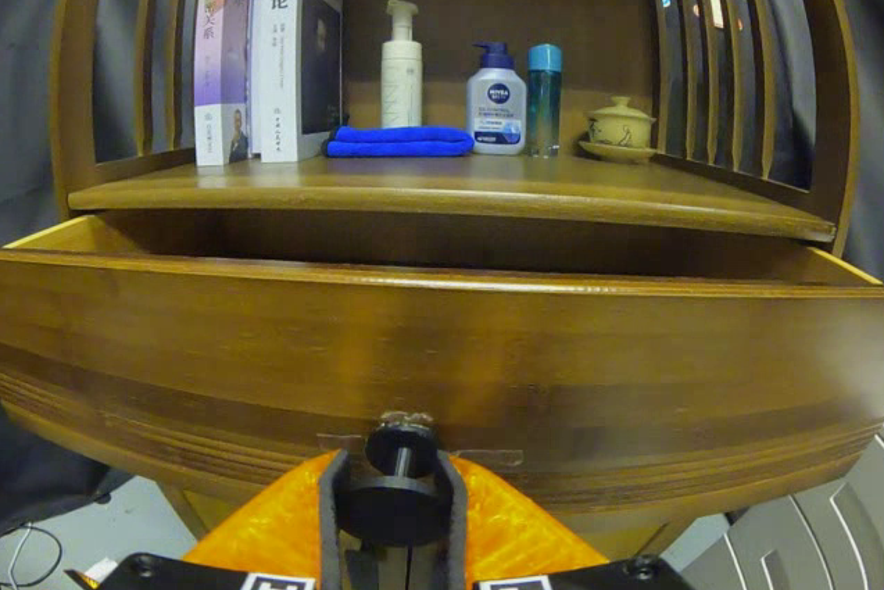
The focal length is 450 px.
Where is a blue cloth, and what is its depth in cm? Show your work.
Pixel: (410, 140)
Edges: (329, 141), (472, 141)
Size in pixels = 472 - 329 = 143 px
True size ≈ 13.1 cm
Distance from the camera = focal length * true size / size in pixels = 450 * 13.1 / 143 = 41.2 cm
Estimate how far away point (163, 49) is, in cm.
35.6
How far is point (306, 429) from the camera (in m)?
0.17
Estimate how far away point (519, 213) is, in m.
0.23
